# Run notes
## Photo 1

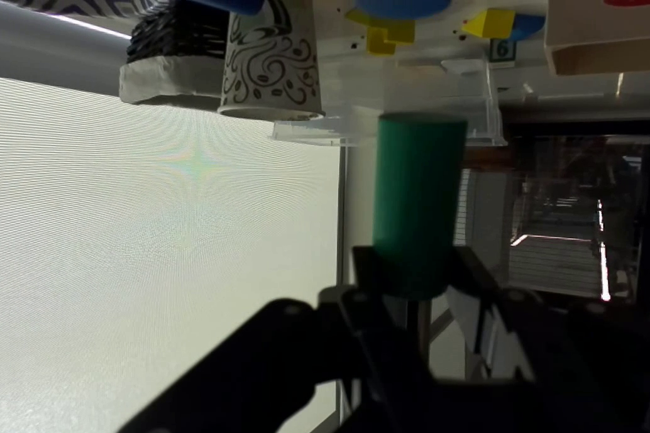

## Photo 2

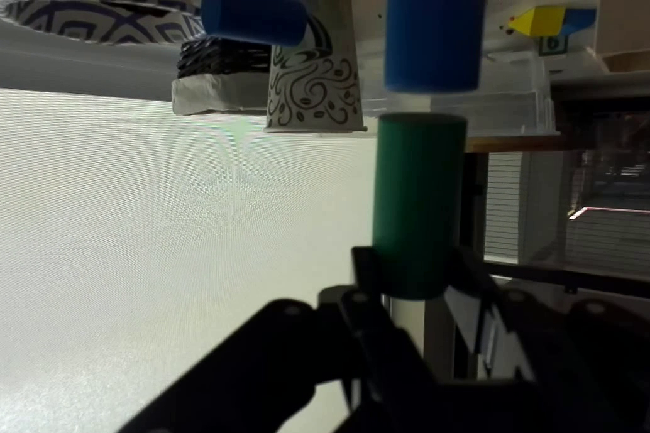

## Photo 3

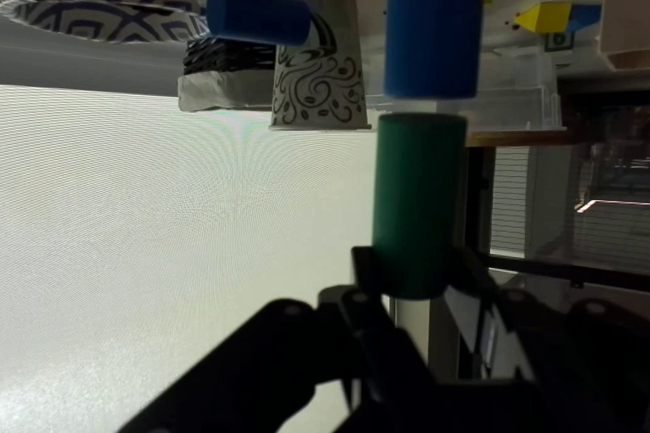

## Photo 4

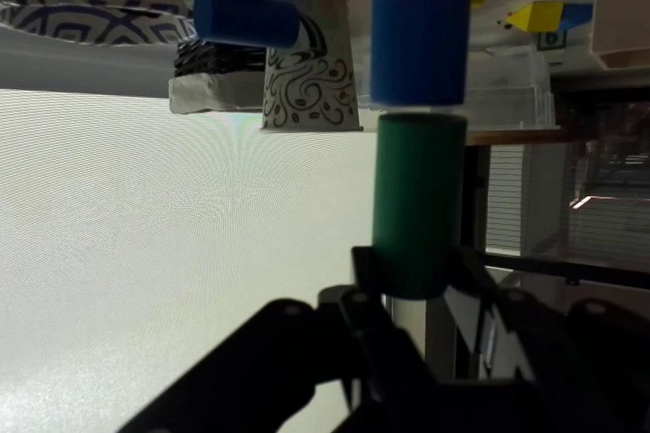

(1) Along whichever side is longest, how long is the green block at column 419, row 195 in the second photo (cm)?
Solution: 6.0
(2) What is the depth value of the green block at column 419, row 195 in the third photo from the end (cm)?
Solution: 14.3
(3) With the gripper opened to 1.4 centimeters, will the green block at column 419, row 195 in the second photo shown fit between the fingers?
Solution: no
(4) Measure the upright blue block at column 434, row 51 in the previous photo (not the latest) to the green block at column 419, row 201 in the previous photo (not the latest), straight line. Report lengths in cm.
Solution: 4.4
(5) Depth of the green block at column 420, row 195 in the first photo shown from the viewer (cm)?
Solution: 14.4
